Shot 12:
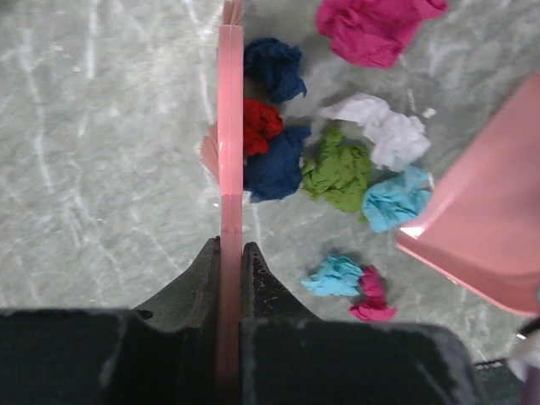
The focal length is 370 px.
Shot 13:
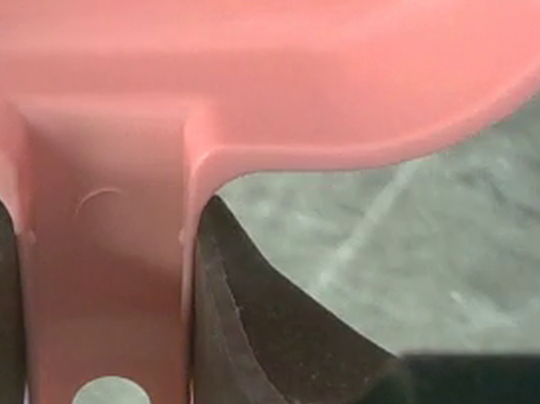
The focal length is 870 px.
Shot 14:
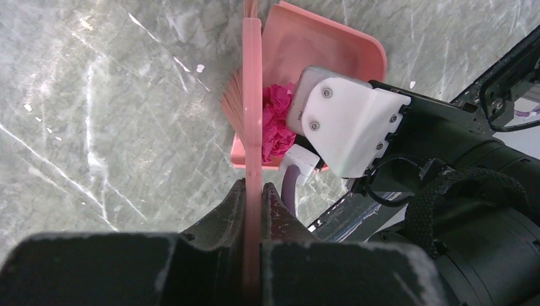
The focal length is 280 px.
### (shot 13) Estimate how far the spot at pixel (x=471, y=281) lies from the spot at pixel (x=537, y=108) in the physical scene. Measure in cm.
Estimated: 8 centimetres.

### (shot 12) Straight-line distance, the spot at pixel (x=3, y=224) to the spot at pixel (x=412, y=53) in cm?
35 centimetres

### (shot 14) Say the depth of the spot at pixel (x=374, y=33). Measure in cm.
Approximately 27 centimetres.

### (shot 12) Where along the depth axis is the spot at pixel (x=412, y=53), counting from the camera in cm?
About 23 centimetres from the camera.

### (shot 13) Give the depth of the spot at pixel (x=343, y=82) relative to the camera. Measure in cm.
That's 13 centimetres.

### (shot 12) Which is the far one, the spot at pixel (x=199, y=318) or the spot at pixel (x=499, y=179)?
The spot at pixel (x=499, y=179) is the farther one.

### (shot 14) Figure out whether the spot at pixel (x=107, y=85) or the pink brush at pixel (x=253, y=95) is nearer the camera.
The pink brush at pixel (x=253, y=95), by the look of it.

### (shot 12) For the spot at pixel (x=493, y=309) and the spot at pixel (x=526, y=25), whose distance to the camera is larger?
Probably the spot at pixel (x=493, y=309).

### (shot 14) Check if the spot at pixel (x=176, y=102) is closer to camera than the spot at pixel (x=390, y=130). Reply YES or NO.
NO

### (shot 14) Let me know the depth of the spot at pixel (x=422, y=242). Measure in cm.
The depth is 11 centimetres.

